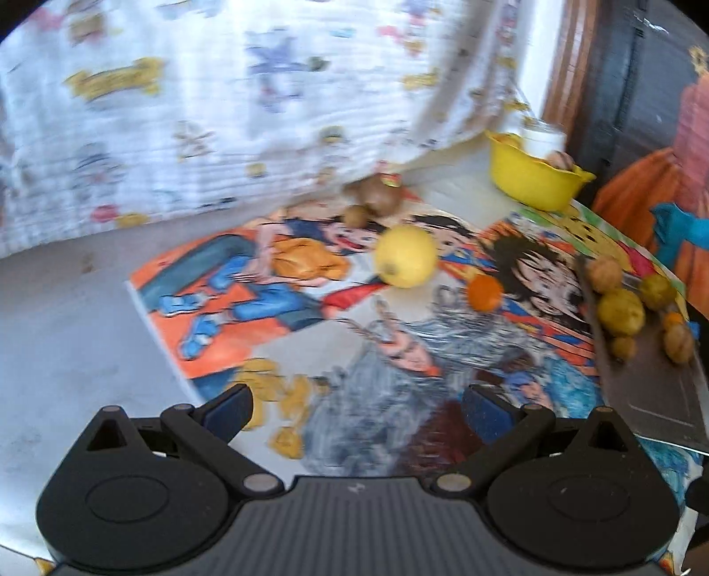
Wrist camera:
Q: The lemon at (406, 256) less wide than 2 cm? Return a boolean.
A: false
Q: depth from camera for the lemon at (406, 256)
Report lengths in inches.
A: 10.2 in
